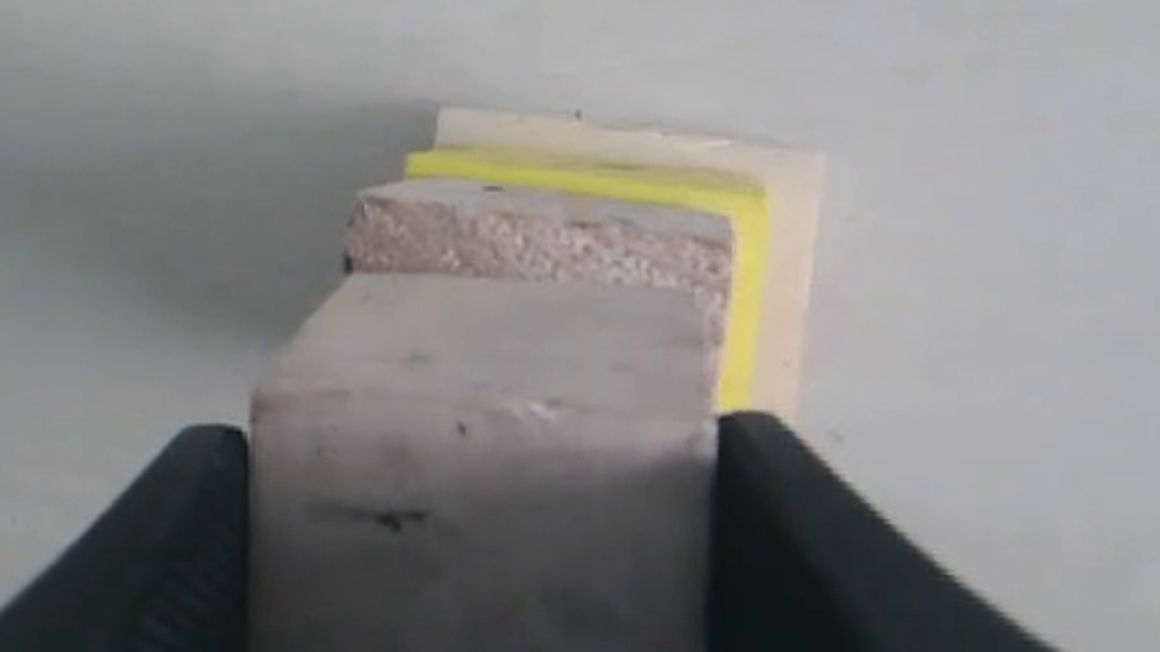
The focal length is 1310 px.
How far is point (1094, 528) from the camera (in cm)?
32.6
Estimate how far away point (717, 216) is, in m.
0.17
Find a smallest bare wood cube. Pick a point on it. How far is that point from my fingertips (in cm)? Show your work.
Where the fingertips would meet: at (478, 523), depth: about 12.0 cm
Smallest bare wood cube: at (485, 451), depth: about 10.6 cm
Forward = object depth - fingertip depth = 10.6 - 12.0 = -1.4 cm
Right of the fingertips: about 0.0 cm
Down from the fingertips: about -1.0 cm
Straight-line distance = sqrt(forward^2 + right^2 + down^2) = sqrt((-1.4)^2 + 0.0^2 + (-1.0)^2) = 1.7 cm
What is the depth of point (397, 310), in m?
0.13
